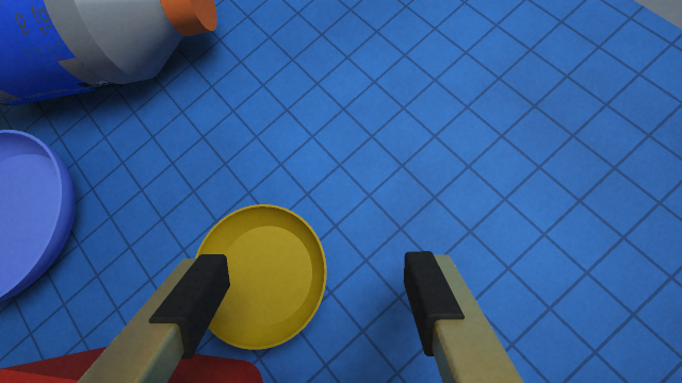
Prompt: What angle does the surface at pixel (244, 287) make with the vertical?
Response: 90 deg

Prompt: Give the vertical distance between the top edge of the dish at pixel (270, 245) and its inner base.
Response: 0.4 inches

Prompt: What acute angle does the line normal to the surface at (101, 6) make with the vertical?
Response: 50 deg

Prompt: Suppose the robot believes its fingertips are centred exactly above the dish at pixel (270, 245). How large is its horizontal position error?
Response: 1.2 inches

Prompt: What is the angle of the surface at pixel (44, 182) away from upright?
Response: 90 deg

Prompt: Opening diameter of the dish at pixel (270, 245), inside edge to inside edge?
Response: 2.3 inches

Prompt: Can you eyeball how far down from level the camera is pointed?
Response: 73 deg

